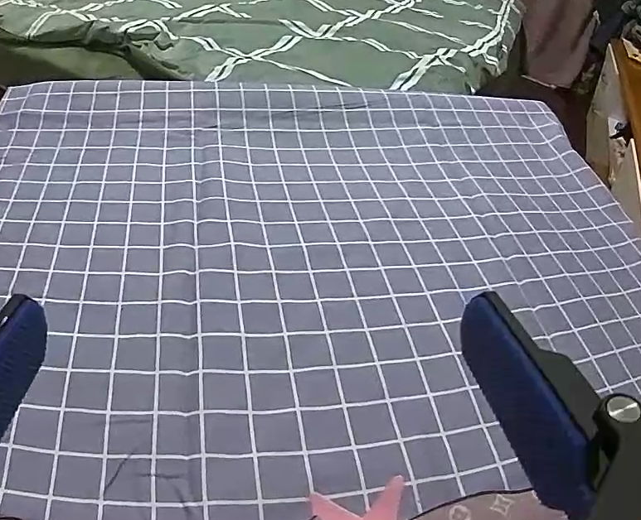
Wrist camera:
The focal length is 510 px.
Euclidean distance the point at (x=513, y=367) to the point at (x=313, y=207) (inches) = 13.0
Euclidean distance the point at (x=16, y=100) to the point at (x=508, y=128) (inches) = 21.6
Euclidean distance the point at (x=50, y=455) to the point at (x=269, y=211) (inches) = 9.8
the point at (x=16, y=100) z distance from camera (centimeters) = 45.2
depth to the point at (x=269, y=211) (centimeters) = 40.4
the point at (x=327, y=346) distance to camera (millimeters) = 314
